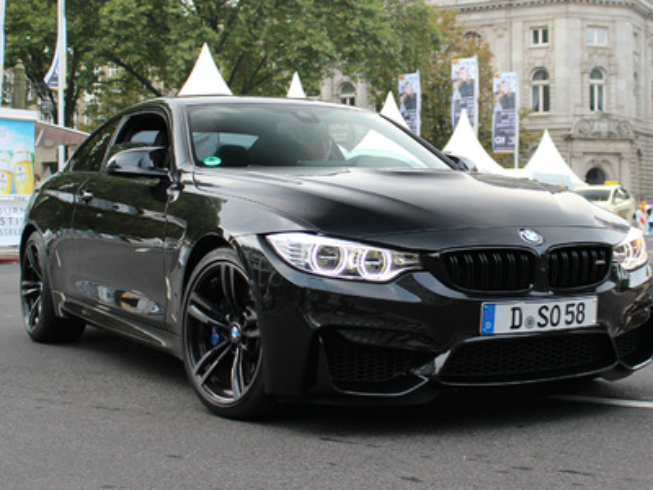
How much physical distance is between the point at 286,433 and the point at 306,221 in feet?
2.70

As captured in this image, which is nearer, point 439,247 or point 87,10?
point 439,247

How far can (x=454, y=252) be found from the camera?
152 inches

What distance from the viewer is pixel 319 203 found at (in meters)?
4.11

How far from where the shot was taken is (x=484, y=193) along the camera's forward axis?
4462mm

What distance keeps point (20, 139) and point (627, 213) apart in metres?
22.1

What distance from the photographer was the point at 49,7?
1551 inches

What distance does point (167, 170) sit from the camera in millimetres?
5109

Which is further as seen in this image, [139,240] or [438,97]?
[438,97]

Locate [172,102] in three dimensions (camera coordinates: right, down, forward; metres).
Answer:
(-0.83, -0.77, 5.58)

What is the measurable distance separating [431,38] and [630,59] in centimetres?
2246

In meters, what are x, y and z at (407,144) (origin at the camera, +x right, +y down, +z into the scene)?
(0.45, -0.56, 5.72)

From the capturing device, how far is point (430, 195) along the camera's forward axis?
4.31 m

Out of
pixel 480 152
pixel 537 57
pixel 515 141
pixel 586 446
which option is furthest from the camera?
pixel 537 57

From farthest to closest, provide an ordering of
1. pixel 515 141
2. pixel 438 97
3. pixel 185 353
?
pixel 438 97, pixel 515 141, pixel 185 353

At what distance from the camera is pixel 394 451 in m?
3.73

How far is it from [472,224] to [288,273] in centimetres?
74

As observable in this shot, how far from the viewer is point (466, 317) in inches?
150

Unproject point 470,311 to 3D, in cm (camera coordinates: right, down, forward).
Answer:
(54, 25, 382)

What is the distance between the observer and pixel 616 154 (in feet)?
224

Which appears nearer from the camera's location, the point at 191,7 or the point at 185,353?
the point at 185,353

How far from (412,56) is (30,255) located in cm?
4336

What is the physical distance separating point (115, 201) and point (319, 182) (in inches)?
60.1
